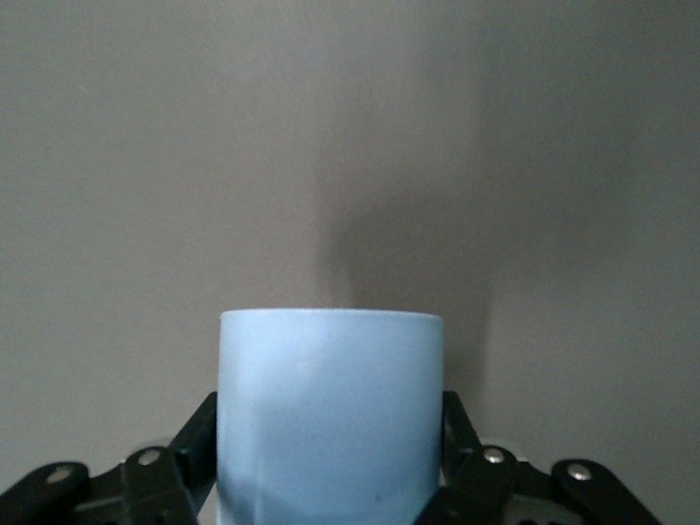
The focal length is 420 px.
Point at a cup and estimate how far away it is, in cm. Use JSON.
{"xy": [329, 410], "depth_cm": 10.3}
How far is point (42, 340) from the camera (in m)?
0.246
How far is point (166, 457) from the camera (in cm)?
11.3
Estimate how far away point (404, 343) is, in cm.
11.0
